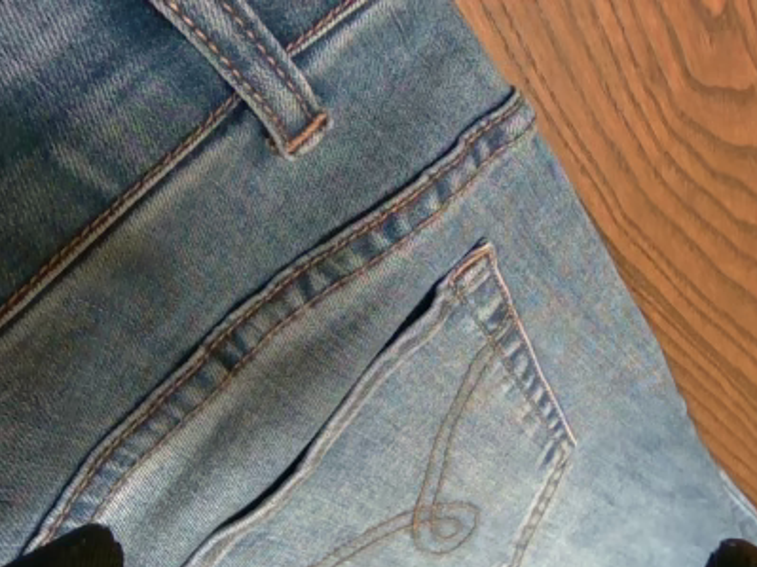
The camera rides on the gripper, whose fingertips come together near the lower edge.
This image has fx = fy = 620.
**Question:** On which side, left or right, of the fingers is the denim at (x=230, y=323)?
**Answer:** Going by the photo, left.

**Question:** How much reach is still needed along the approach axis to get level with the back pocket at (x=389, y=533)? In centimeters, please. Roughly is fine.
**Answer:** Still 10cm.

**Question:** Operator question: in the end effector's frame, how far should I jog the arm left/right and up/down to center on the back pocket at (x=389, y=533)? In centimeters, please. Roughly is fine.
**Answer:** Move the gripper 1cm left and 8cm down.

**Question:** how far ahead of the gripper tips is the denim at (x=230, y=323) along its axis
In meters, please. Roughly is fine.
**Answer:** Close to 0.07m.

